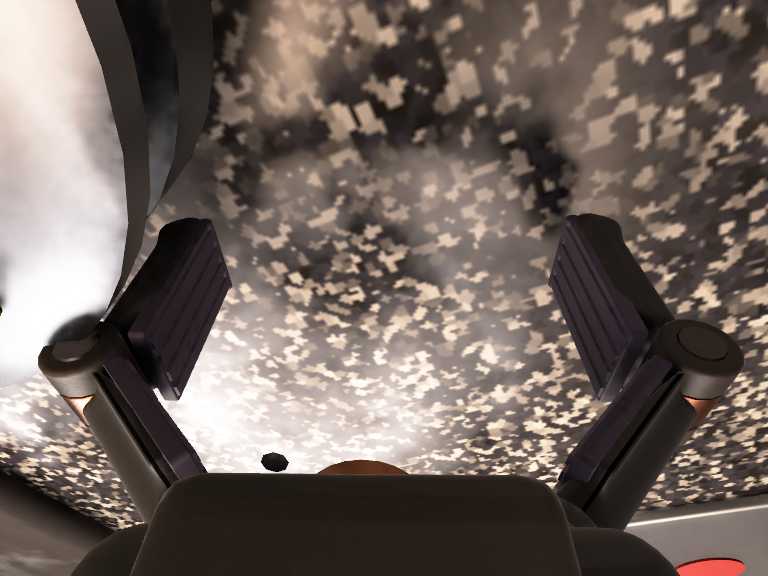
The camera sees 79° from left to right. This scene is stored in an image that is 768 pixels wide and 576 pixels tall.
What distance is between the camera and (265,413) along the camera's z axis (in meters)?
0.213

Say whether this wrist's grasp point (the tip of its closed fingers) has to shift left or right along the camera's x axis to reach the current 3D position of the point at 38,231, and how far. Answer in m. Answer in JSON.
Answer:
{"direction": "left", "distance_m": 0.055}

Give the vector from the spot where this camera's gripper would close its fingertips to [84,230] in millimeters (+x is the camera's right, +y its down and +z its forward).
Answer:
(-49, 2, -62)

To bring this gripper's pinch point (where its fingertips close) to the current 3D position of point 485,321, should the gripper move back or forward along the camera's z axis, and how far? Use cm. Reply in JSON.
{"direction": "forward", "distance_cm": 3.6}

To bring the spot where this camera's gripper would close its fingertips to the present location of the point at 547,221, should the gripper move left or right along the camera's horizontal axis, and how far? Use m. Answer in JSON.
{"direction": "right", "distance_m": 0.049}

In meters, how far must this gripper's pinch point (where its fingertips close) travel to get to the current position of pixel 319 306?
0.044

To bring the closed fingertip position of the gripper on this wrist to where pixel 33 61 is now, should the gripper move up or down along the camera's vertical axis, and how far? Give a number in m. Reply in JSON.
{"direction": "up", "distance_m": 0.017}

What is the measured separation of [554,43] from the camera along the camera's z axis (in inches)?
4.35

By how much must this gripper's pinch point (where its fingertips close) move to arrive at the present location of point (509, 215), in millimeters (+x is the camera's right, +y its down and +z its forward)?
(37, -11, 6)

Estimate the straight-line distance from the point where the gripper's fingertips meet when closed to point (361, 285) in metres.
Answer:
0.029

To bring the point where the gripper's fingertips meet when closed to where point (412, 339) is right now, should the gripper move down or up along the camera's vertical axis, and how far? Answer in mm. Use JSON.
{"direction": "down", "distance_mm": 31}

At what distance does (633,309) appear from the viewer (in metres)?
0.098

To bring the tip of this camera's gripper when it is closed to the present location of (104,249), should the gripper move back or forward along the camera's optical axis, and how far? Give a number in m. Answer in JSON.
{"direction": "back", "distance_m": 0.058}

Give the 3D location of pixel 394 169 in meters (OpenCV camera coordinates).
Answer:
(0.003, -0.034, 0.132)

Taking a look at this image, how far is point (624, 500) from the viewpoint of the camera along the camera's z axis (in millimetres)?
76

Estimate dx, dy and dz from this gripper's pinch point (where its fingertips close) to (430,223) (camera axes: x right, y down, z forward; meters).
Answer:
(0.013, -0.009, 0.008)

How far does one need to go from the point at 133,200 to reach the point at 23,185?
1.4cm

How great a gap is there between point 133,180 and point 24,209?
0.016m

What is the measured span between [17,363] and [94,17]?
0.074 metres

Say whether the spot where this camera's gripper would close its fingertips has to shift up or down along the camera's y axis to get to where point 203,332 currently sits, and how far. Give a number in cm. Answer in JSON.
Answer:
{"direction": "down", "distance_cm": 2.3}
